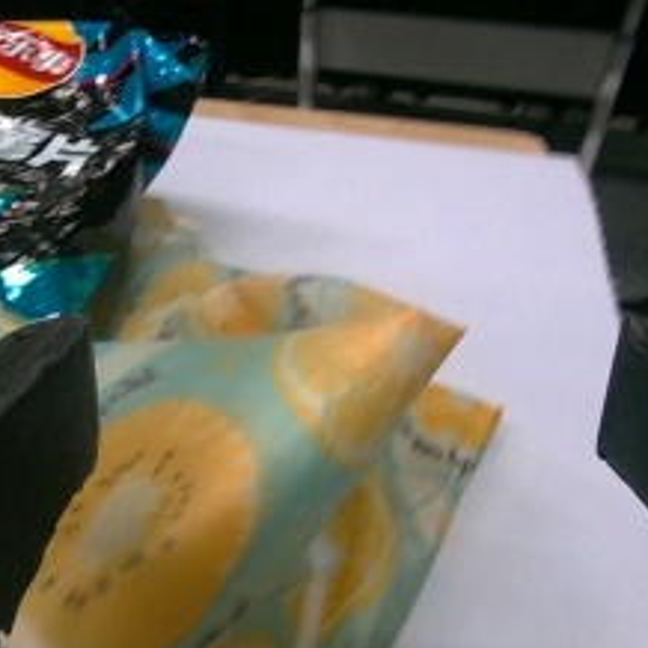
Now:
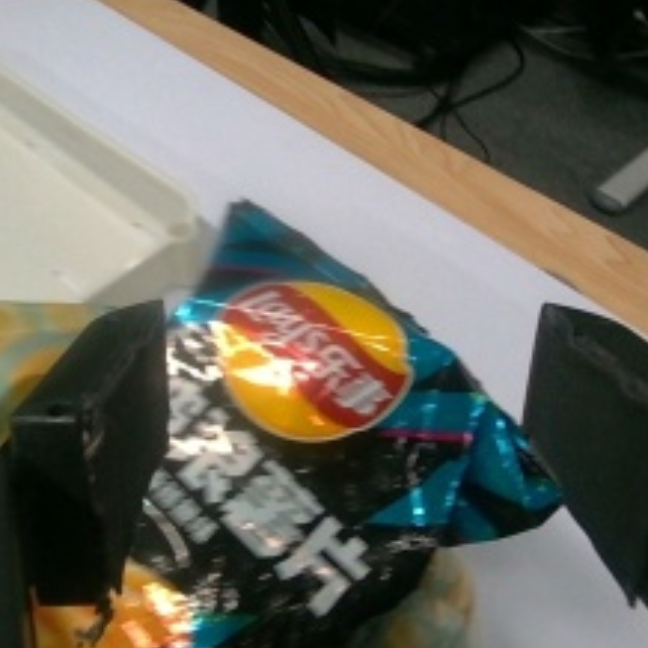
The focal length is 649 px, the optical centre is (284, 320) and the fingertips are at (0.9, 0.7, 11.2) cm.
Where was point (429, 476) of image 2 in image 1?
[120, 94]
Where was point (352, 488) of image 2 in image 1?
[67, 117]
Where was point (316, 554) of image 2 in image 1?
[56, 152]
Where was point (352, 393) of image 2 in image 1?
[43, 61]
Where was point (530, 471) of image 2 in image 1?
[181, 61]
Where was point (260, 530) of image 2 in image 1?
[3, 152]
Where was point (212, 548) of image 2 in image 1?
out of view
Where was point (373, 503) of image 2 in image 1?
[86, 121]
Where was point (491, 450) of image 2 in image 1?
[151, 62]
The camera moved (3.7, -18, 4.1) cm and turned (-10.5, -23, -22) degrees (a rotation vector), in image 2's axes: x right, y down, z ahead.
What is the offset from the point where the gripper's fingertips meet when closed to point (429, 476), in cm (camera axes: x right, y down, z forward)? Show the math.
Match in image 1: (120, 94)
Lens distortion: small
Without the rotation = (120, 94) rotated by (10.5, 23, 22) degrees = (508, -50)
Shift in y = -50 - 476 = -526 px
Pixels from centre = -50 - 320 = -370 px
Depth = (focal length * move down - pixels from centre * move ahead) / shift = (649 * (-18) - (-370) * 4.1) / (-526) = (-11682 - (-1517)) / (-526) = -10165 / (-526) = 19.3 cm
Right of the camera = (x - centre x) * depth / focal length = (429 - 284) * 19.3 / 649 = 4.3 cm
Down from the camera = (y - centre y) * depth / focal length = (476 - 320) * 19.3 / 649 = 4.6 cm
Offset = (right, down, depth) - fingertips = (4.3, 4.6, 19.3) - (0.9, 0.7, 11.2) = (3.4, 3.9, 8.1) cm
Between the fingers? no
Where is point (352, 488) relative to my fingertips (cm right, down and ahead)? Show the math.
Match in image 1: (67, 117)
Lens distortion: small
Without the rotation = (67, 117) rotated by (10.5, 23, 22) degrees = (443, -35)
Shift in y = -35 - 488 = -523 px
Pixels from centre = -35 - 320 = -355 px
Depth = (focal length * move down - pixels from centre * move ahead) / shift = (649 * (-18) - (-355) * 4.1) / (-523) = (-11682 - (-1455.5)) / (-523) = -10226.5 / (-523) = 19.6 cm
Right of the camera = (x - centre x) * depth / focal length = (352 - 284) * 19.6 / 649 = 2.1 cm
Down from the camera = (y - centre y) * depth / focal length = (488 - 320) * 19.6 / 649 = 5.1 cm
Offset = (right, down, depth) - fingertips = (2.1, 5.1, 19.6) - (0.9, 0.7, 11.2) = (1.2, 4.4, 8.4) cm
Between the fingers? no
